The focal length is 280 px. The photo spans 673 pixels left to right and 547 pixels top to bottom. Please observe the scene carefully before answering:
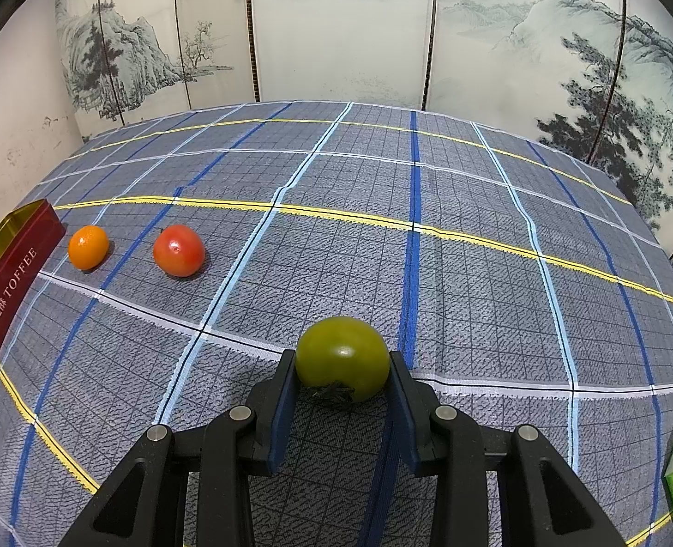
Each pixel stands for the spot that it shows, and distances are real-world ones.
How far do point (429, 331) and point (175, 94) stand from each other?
1.353 meters

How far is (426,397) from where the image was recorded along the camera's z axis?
3.34 inches

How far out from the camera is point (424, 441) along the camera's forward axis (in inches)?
2.58

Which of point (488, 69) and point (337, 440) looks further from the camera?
point (488, 69)

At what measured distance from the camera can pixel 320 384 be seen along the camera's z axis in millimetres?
97

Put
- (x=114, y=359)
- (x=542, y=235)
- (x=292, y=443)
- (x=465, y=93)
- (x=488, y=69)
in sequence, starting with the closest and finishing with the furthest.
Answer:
(x=292, y=443) → (x=114, y=359) → (x=542, y=235) → (x=488, y=69) → (x=465, y=93)

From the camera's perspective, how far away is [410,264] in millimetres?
169

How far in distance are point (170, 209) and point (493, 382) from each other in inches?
10.65

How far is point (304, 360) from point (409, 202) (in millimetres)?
159

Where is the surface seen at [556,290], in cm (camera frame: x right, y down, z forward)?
(15.4, 1.0, 15.5)

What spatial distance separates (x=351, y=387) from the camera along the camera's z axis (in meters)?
0.096

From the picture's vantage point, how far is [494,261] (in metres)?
0.172

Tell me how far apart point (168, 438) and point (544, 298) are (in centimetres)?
20.9

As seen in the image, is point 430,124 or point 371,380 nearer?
point 371,380

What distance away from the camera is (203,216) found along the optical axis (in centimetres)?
20.6

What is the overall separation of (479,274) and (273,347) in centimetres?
13.1

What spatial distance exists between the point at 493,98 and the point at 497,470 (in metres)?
0.802

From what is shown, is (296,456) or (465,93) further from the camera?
(465,93)

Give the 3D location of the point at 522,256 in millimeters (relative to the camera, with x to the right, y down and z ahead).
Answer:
(137, -14, 177)

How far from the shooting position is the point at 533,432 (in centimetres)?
5.8

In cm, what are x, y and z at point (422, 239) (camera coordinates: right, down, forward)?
(5.8, -2.4, 18.5)

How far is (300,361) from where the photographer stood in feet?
0.334

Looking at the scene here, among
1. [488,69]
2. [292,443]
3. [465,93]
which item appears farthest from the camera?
[465,93]
